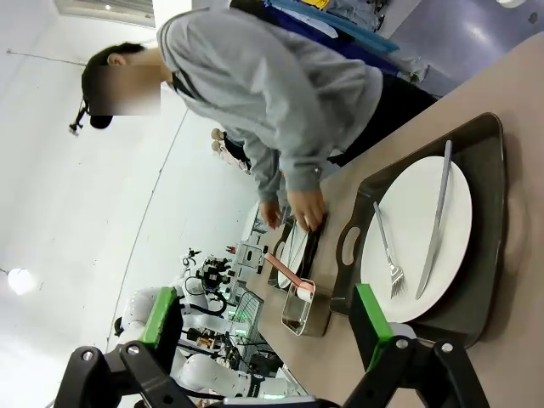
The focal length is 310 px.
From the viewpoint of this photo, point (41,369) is 11.9 feet away.
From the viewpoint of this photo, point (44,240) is 13.5 feet away.
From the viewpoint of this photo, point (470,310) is 1.0 feet away.
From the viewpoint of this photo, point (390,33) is 8.8 feet away.
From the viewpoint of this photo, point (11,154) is 12.3 feet away.
